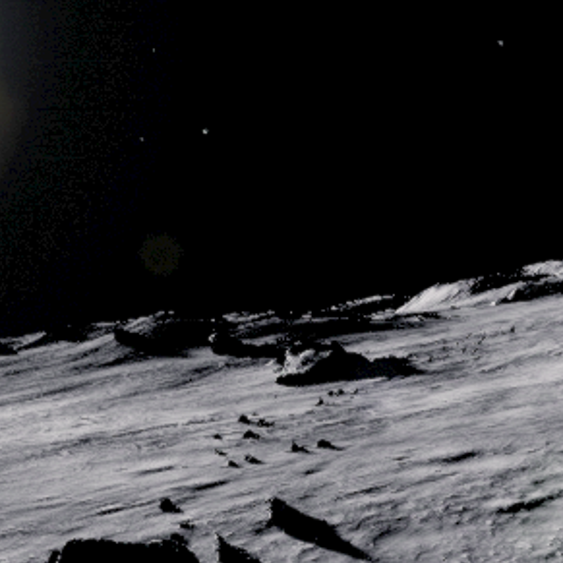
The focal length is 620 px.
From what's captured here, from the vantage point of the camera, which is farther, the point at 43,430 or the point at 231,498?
the point at 43,430

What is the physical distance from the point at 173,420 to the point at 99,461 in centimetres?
823

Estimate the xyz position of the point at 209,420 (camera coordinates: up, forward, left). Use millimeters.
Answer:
(-5850, 25094, 2997)

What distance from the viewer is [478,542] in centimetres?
838

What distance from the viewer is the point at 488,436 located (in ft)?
49.1

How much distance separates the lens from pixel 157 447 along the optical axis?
1986 cm

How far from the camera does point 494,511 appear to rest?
31.3 feet

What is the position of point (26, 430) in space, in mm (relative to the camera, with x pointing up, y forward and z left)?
(-7641, 30273, 12929)

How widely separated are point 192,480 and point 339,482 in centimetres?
389

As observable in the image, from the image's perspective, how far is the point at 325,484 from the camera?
41.0 ft

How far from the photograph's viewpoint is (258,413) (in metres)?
25.7

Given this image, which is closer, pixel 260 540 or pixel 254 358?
pixel 260 540

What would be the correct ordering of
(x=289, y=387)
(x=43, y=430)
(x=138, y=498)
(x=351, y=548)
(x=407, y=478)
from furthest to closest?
(x=289, y=387)
(x=43, y=430)
(x=138, y=498)
(x=407, y=478)
(x=351, y=548)

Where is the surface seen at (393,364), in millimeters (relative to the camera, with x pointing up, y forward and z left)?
(-5503, 39613, -7057)

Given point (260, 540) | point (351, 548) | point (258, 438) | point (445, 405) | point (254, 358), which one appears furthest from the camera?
point (254, 358)

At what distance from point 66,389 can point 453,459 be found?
52555 millimetres

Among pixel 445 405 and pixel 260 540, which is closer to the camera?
pixel 260 540

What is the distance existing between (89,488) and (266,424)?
24.8ft

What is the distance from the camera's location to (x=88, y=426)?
2870 cm

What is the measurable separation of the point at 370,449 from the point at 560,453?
4415mm

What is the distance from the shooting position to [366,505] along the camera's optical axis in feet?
35.1

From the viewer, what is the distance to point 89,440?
23.9 metres

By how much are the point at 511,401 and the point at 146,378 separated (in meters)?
45.1
